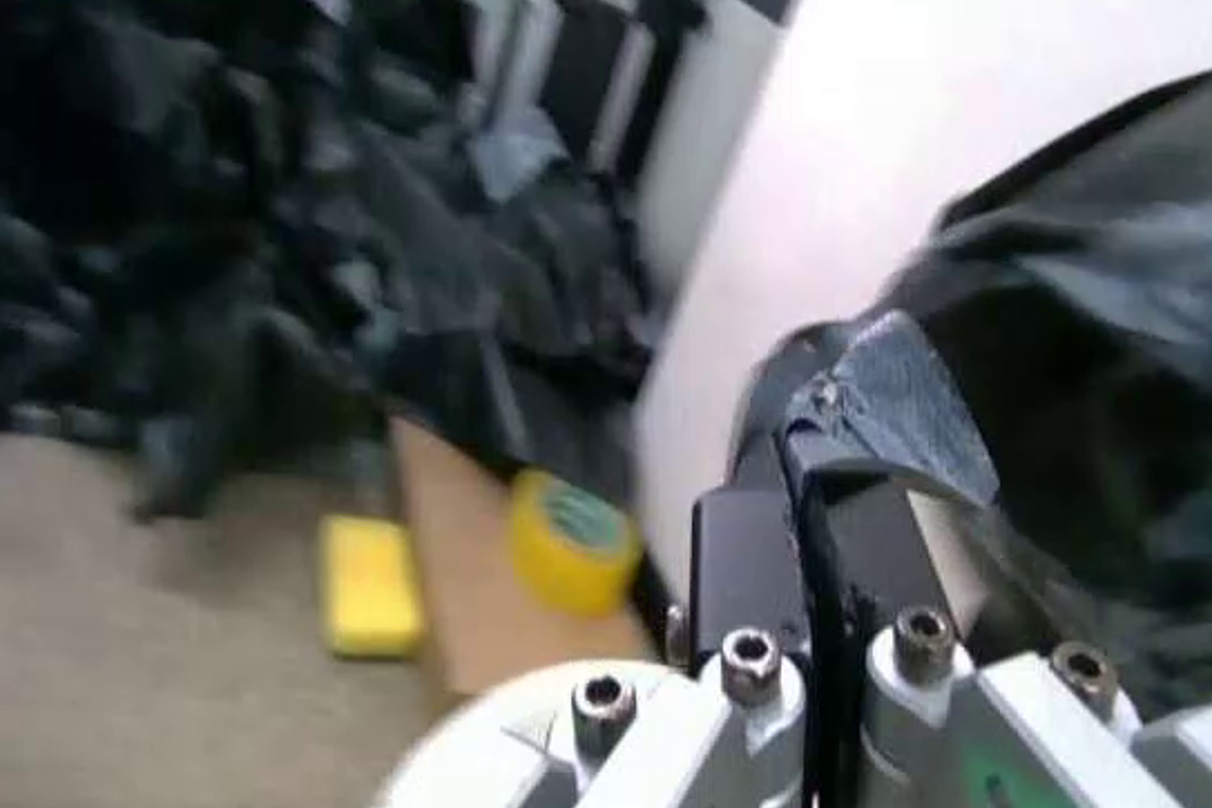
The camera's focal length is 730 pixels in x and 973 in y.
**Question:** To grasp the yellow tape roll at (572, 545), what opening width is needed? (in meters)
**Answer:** 0.120 meters

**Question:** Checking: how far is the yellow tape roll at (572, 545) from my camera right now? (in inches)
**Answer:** 27.2 inches

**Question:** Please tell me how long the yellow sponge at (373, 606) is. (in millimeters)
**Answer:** 115 millimeters

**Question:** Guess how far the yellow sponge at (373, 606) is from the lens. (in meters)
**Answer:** 0.619 meters

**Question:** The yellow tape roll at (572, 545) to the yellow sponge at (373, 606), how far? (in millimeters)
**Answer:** 176 millimeters

